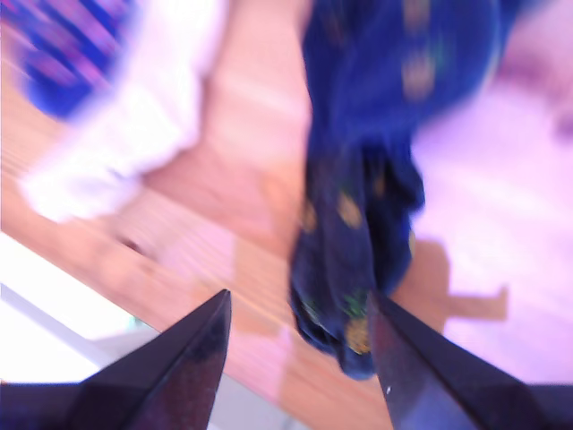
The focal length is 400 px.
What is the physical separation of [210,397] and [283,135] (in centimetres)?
18.3

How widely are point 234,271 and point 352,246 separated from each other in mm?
112

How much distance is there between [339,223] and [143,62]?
0.20 meters

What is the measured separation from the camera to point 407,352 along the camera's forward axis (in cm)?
9.6

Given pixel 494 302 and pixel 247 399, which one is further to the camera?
pixel 247 399

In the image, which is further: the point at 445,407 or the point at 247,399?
the point at 247,399

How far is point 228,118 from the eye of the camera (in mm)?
272

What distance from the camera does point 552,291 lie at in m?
0.22

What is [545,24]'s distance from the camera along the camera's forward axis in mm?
218

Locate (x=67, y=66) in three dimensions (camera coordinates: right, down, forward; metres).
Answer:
(-0.157, -0.105, 0.285)

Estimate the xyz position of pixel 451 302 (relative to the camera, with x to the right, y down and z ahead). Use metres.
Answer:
(0.092, 0.049, 0.234)

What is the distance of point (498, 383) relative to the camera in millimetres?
77

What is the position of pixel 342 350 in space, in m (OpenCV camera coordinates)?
(0.023, 0.062, 0.187)

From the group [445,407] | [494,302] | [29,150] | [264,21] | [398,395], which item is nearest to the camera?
[445,407]

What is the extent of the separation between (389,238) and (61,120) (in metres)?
0.25

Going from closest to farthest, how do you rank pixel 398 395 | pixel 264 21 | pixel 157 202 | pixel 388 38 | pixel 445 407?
1. pixel 445 407
2. pixel 398 395
3. pixel 388 38
4. pixel 264 21
5. pixel 157 202

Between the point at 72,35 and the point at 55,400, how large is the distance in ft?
0.93

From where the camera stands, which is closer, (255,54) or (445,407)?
(445,407)

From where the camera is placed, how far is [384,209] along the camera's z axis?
228mm

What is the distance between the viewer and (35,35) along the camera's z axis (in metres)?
0.25

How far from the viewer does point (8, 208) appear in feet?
1.07

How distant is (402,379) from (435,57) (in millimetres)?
152

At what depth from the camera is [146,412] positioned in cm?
7.3
